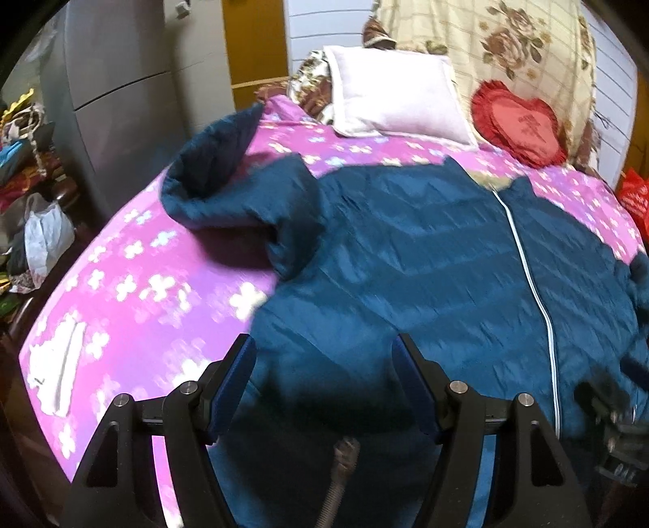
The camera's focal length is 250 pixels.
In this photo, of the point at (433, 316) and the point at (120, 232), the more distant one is the point at (120, 232).
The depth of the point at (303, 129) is 59.5 centimeters.
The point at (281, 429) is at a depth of 13.0 centimeters.
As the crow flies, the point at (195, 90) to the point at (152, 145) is 51.4 centimeters.
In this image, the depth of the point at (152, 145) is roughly 82.3 centimeters.
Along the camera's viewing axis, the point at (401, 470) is 10.8 centimeters out.
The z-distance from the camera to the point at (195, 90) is 101.4 centimeters.
